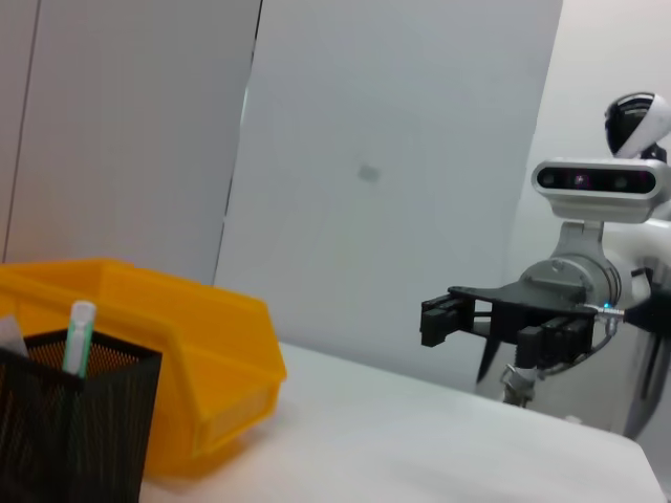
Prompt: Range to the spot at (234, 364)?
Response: 22.8in

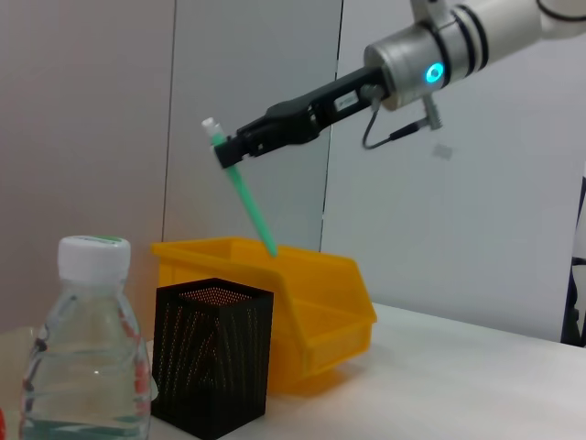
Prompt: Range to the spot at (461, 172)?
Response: 35.2in

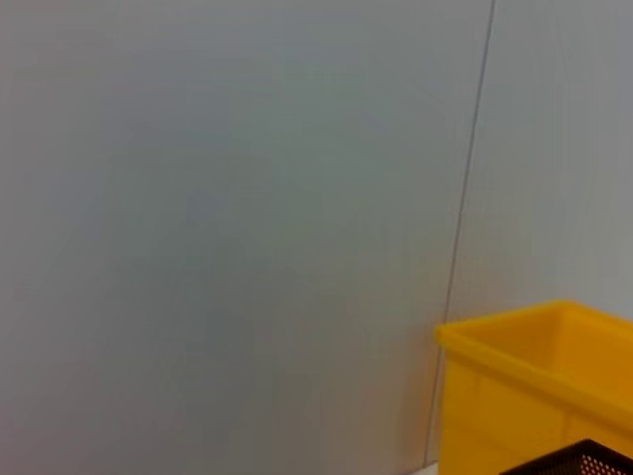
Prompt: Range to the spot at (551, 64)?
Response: 23.0in

